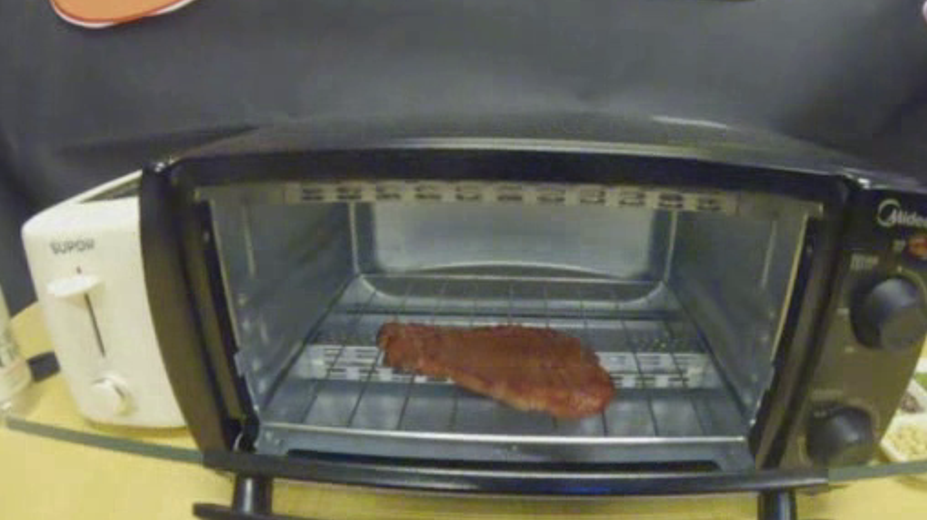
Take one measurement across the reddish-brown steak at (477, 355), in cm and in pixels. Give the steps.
Actual size ≈ 13.3 cm
Endpoints: (380, 333), (615, 388)
Apparent size = √((615 − 380)² + (388 − 333)²) = 241 px
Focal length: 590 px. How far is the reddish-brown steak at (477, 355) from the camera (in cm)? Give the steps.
Distance = focal length × actual size ÷ apparent size = 590 × 13.3 ÷ 241 = 32.6 cm
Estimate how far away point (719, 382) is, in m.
0.32
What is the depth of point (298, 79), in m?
0.49
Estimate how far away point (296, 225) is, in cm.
30.8
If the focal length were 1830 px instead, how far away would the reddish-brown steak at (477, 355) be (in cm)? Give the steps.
Distance = focal length × actual size ÷ apparent size = 1830 × 13.3 ÷ 241 = 101.0 cm
